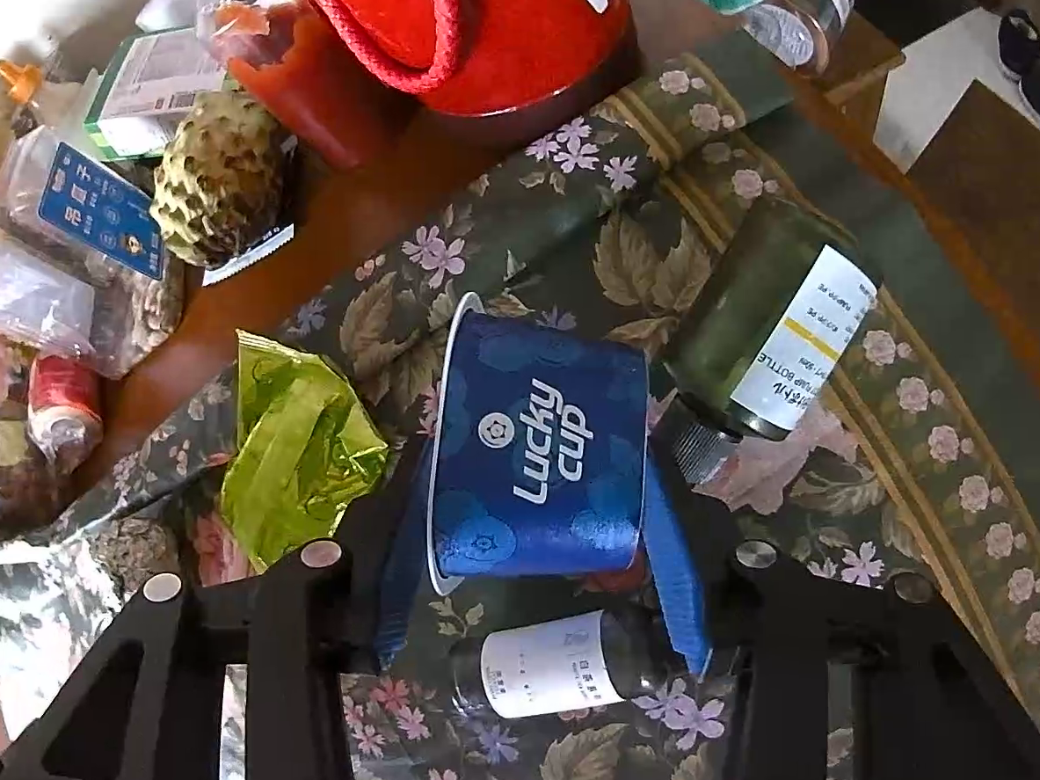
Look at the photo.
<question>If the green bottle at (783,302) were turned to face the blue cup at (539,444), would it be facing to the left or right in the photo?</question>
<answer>Left</answer>
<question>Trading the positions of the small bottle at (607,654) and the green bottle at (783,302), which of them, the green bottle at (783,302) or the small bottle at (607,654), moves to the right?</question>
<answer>The small bottle</answer>
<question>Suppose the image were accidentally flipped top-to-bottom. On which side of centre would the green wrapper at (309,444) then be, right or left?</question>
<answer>Left</answer>
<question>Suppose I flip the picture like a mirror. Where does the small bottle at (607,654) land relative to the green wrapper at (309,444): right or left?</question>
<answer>Left</answer>
